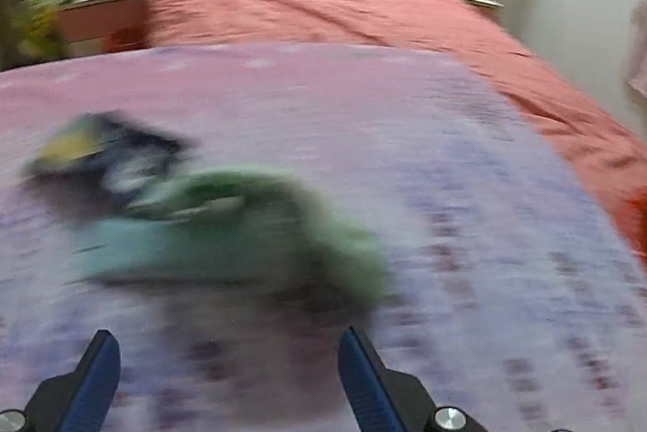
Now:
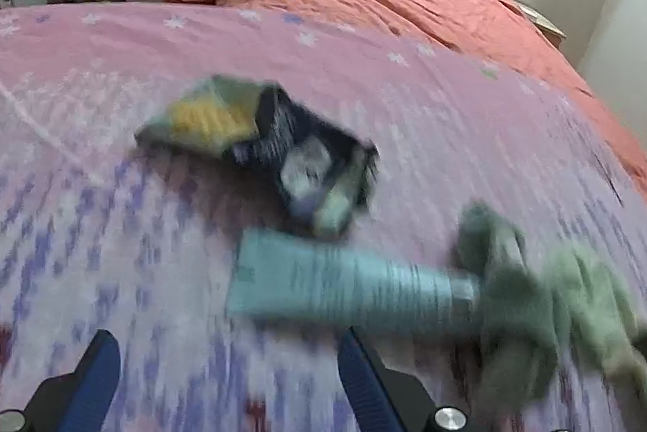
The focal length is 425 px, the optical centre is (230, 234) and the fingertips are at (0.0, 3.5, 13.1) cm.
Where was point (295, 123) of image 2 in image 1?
[127, 137]
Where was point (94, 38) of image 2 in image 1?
[4, 101]
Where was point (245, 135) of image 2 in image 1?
[88, 155]
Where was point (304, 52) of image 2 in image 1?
[167, 78]
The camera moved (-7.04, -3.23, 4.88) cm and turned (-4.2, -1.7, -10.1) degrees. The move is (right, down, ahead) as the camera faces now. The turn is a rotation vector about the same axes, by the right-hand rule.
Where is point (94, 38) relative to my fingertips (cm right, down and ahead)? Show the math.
Match in image 1: (4, 101)
Lens distortion: too large to triangulate
Depth by eye ≈ 28.9 cm
Right of the camera ≈ -10.4 cm
Down from the camera ≈ -15.0 cm
Offset = (right, down, depth) − fingertips = (-10.4, -15.0, 28.9) − (0.0, 3.5, 13.1) = (-10.4, -18.5, 15.8) cm
Is that point where the fingertips would close? no
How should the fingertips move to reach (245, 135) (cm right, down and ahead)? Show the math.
Match in image 1: (88, 155)
Lens distortion: small
Corrected for the turn = (88, 155) rotated by (4.2, 1.7, 10.1) degrees = (118, 100)
Shift in x = 118 − 245 = -127 px
Pixels from centre = 118 − 230 = -112 px
Depth = (focal length × move right − pixels from centre × move ahead) / shift = (425 × (-7.04) − (-112) × 4.88) / (-127) = (-2992 − (-546.56)) / (-127) = -2445.44 / (-127) = 19.3 cm
Right of the camera = (x − centre x) × depth / focal length = (245 − 230) × 19.3 / 425 = 0.7 cm
Down from the camera = (y − centre y) × depth / focal length = (135 − 234) × 19.3 / 425 = -4.5 cm
Offset = (right, down, depth) − fingertips = (0.7, -4.5, 19.3) − (0.0, 3.5, 13.1) = (0.7, -8.0, 6.2) cm
Is that point where the fingertips would close? no
